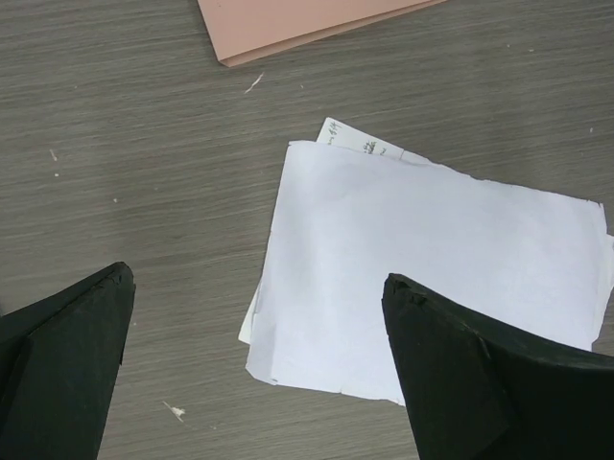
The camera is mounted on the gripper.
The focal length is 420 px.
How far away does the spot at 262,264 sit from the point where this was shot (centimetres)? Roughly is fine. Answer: Around 36 cm
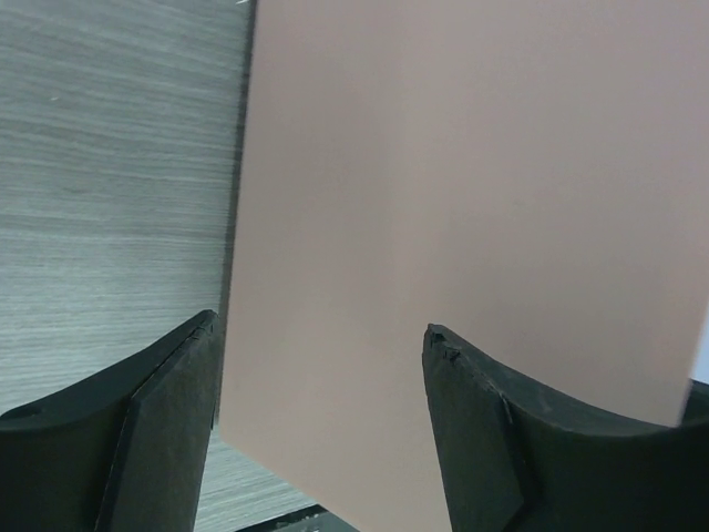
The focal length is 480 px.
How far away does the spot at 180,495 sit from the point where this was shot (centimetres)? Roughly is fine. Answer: Around 10 cm
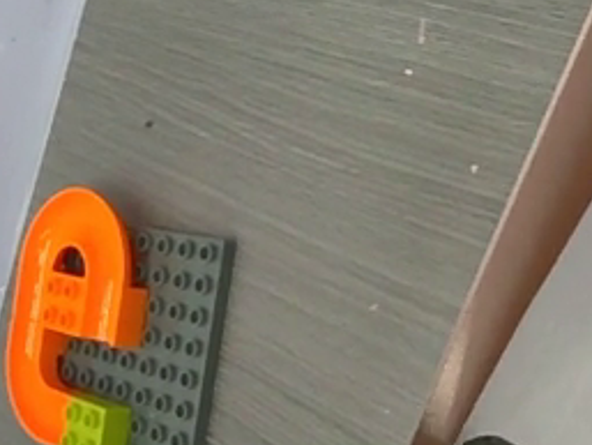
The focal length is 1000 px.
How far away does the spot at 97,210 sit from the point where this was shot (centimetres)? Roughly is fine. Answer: Around 53 cm
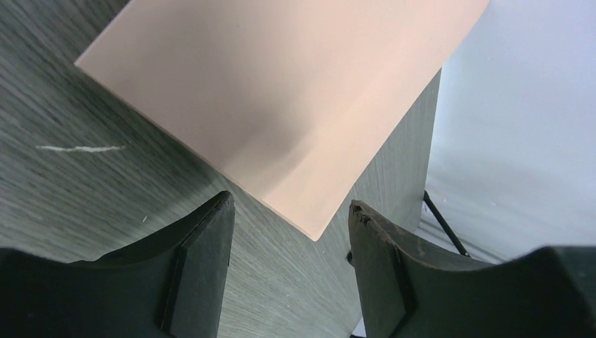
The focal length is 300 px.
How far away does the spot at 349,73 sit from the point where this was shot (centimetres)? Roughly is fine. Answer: Around 19 cm
